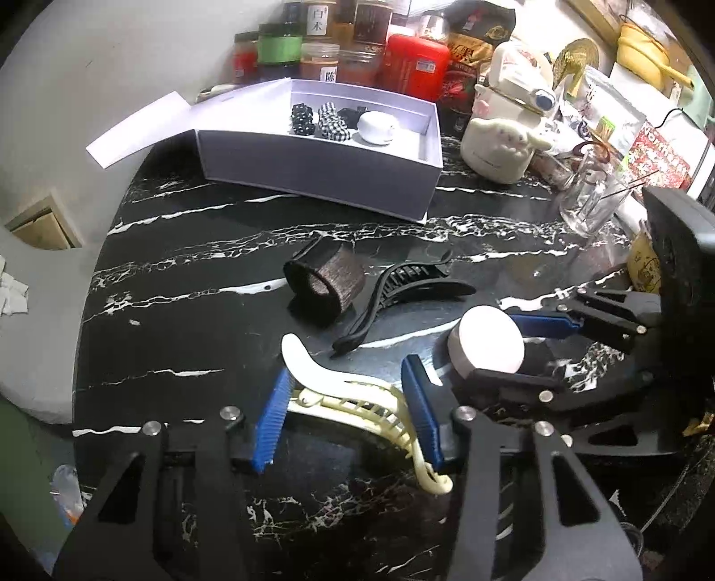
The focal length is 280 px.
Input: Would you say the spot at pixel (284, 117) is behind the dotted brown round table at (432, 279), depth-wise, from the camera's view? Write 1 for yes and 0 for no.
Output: I can't spot any dotted brown round table.
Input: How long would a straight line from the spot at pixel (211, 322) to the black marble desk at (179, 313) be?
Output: 1.0 inches
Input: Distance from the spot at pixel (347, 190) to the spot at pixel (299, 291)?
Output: 4.2 inches
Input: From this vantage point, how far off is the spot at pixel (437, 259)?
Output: 8.4 inches
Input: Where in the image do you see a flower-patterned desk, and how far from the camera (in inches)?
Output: I can't find the flower-patterned desk in this picture.
